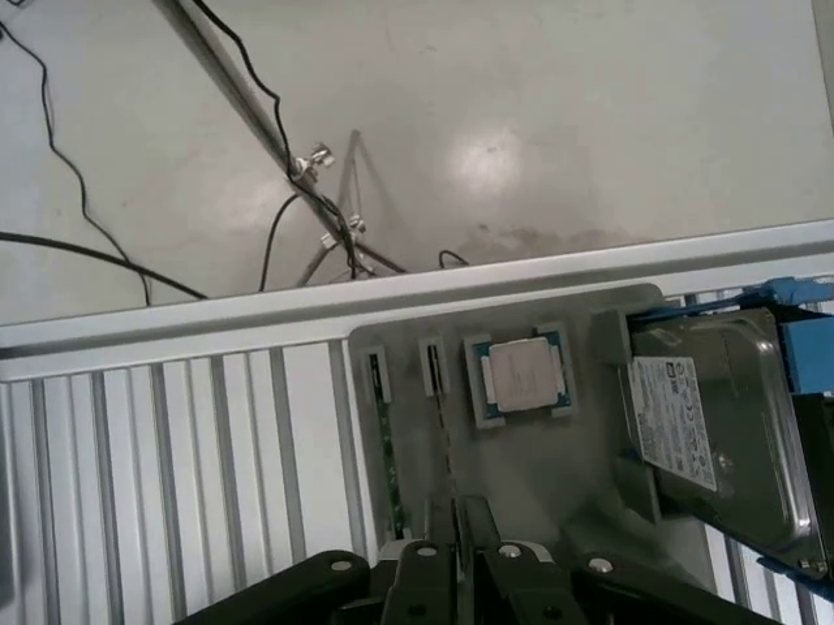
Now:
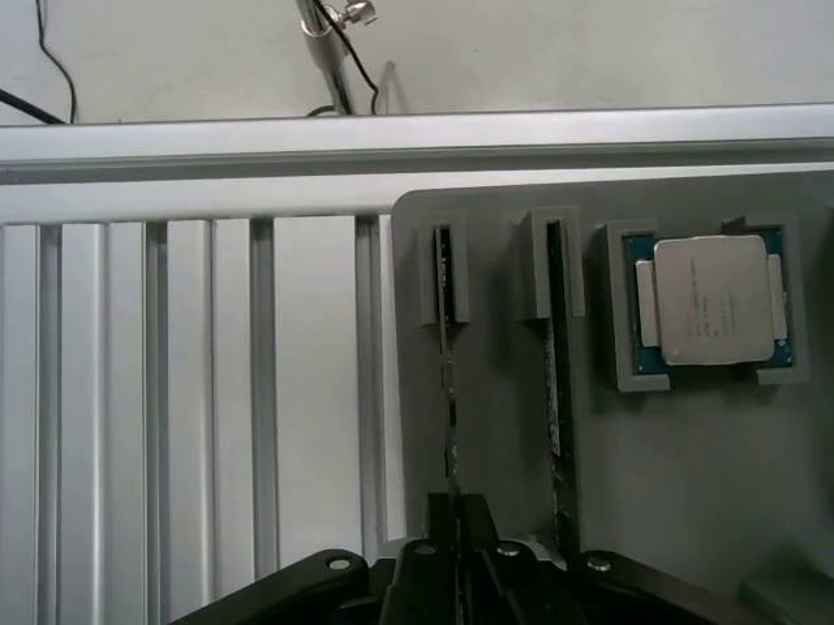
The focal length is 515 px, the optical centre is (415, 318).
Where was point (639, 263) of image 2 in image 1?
[482, 358]
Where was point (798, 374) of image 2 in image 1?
[573, 409]
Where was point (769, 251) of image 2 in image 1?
[551, 345]
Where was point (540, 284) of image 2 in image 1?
[426, 378]
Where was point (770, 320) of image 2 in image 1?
[554, 382]
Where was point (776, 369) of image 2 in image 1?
[561, 407]
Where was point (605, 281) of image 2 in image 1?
[466, 369]
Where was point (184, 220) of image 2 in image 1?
[232, 354]
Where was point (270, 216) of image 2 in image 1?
[280, 347]
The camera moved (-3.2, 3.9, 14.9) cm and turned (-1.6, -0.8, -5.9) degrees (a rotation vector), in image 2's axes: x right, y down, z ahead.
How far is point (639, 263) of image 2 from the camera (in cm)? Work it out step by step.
In image 1: (482, 358)
Lens distortion: small
Corrected for the turn = (482, 358) rotated by (1.6, 0.8, 5.9) degrees = (485, 351)
Disparity in x = 485 - 639 = -154 px
Pixels from centre = 485 - 415 = 70 px
Depth = (focal length * move right - pixels from centre * move ahead) / disparity = (515 * (-3.2) - 70 * 14.9) / (-154) = (-1648 - 1043) / (-154) = -2691 / (-154) = 17.5 cm
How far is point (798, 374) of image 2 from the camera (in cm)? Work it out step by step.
In image 1: (573, 409)
Lens distortion: small
Corrected for the turn = (573, 409) rotated by (1.6, 0.8, 5.9) degrees = (571, 411)
Disparity in x = 571 - 798 = -227 px
Pixels from centre = 571 - 415 = 156 px
Depth = (focal length * move right - pixels from centre * move ahead) / disparity = (515 * (-3.2) - 156 * 14.9) / (-227) = (-1648 - 2324.4) / (-227) = -3972.4 / (-227) = 17.5 cm
